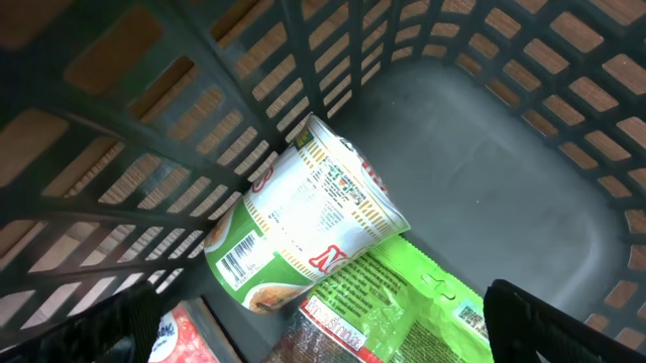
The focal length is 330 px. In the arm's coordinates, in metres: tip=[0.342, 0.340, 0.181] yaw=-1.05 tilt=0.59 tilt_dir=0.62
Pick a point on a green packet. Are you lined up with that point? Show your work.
Green packet: at (391, 312)
Where the gripper would land: (331, 263)
Offset right in the image ≈ 0.040 m
Offset up in the image ≈ -0.039 m
Image right, in the arm's axes = (cos(yaw), sin(yaw)) = (cos(-1.05), sin(-1.05)) = (0.498, -0.867)
Image up, in the arm's axes = (-sin(yaw), cos(yaw)) = (0.867, 0.498)
Move = offset right × image right + offset up × image up = 0.040 × (0.498, -0.867) + (-0.039) × (0.867, 0.498) = (-0.014, -0.054) m
Target = tip + move = (0.342, 0.340) + (-0.014, -0.054) = (0.328, 0.286) m
Length of the move = √((-0.014)² + (-0.054)²) = 0.056 m
Lined up (within 0.02 m)? 0.056 ≥ 0.02, so no
